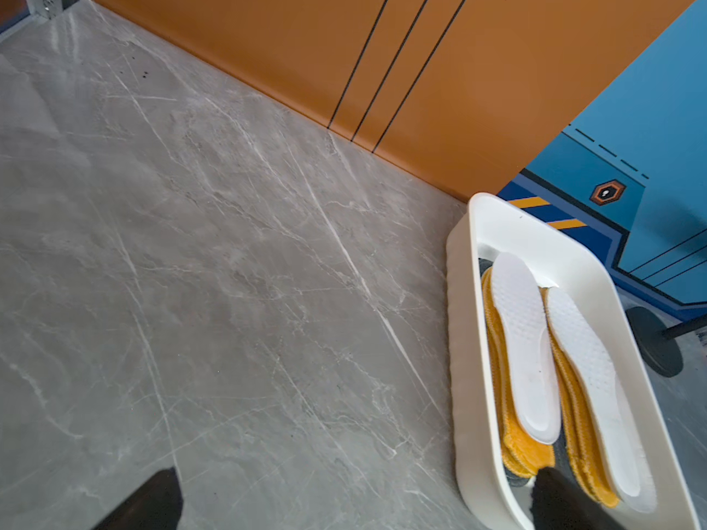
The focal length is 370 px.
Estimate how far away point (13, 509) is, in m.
0.202
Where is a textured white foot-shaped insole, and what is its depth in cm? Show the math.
Pixel: (514, 288)
Opposite edges: (508, 253), (546, 444)
Size in the image = sqrt((546 - 508)^2 + (444 - 253)^2) = 195 px
Physical size ≈ 21.6 cm
Depth = focal length * physical size / size in the image = 370 * 21.6 / 195 = 41.0 cm
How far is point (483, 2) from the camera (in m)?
0.392
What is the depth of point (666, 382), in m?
0.579
